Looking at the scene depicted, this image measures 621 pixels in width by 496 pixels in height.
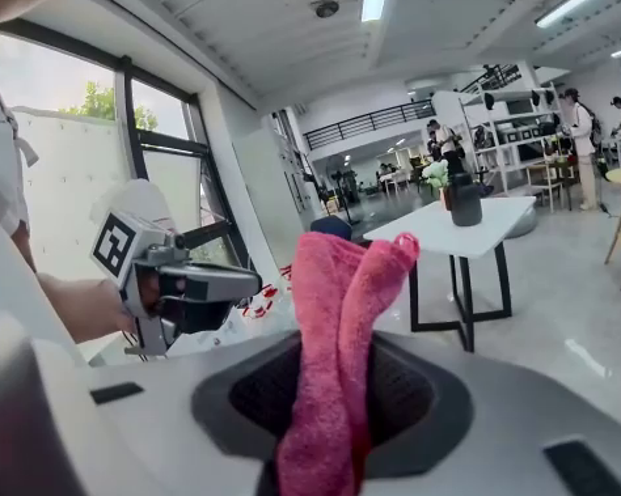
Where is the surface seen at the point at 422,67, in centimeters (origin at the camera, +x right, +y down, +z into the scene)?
(169.6, -284.7, 207.7)

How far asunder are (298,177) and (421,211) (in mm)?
1561

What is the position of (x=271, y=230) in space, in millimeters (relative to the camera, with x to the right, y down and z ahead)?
(-396, -171, 2014)

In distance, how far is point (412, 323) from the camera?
1167 mm

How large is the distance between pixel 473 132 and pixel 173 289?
4127 millimetres

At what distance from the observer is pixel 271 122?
3440 mm

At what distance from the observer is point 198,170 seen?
183.8 centimetres

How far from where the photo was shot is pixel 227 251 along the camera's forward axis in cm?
207.9

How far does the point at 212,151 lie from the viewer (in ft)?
6.064

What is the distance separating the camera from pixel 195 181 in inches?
71.30

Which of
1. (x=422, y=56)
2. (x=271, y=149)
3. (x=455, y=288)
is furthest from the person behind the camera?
(x=422, y=56)

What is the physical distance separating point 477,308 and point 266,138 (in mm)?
2276

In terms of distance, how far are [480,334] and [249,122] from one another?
10.700ft

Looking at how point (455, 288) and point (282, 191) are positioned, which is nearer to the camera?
point (455, 288)

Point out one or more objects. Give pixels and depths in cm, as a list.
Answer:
- pink cloth (333, 357): 8.9 cm

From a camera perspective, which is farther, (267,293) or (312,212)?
(312,212)

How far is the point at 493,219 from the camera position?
626mm

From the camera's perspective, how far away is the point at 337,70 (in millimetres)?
2299
